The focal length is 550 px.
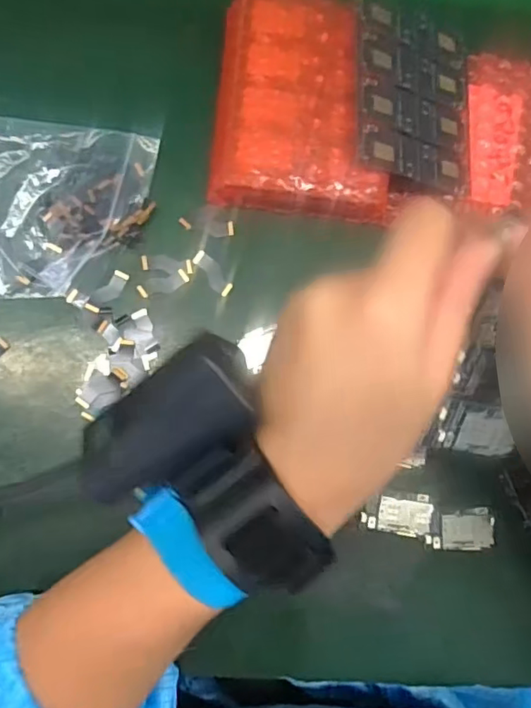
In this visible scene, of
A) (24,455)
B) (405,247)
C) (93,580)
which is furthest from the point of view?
(24,455)

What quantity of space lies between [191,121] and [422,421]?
216 mm

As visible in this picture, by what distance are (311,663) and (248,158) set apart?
258 millimetres

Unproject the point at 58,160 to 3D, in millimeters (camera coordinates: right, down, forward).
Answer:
(-111, -104, 300)

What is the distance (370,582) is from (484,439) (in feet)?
0.342

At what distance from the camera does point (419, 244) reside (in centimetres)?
18.6

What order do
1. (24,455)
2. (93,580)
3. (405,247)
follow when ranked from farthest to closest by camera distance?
(24,455)
(93,580)
(405,247)

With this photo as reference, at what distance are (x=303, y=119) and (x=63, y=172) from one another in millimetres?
131

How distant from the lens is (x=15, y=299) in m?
0.292

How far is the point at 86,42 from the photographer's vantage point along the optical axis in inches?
12.48

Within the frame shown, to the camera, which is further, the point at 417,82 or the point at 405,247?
the point at 417,82

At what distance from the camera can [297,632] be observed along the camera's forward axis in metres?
0.277

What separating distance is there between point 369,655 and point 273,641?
54mm

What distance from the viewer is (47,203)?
0.976 ft

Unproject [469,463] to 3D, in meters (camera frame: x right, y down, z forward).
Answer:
(0.112, 0.060, 0.304)

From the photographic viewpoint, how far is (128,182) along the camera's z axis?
0.982 ft

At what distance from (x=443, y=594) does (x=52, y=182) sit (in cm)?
30.5

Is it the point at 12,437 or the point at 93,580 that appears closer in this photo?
the point at 93,580

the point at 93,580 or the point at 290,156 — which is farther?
the point at 290,156

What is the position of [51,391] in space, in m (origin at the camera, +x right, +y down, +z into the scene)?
(-0.112, 0.020, 0.292)

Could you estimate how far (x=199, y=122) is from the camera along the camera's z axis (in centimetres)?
31.3

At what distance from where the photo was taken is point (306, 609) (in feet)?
0.923

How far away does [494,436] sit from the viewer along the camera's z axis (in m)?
0.246
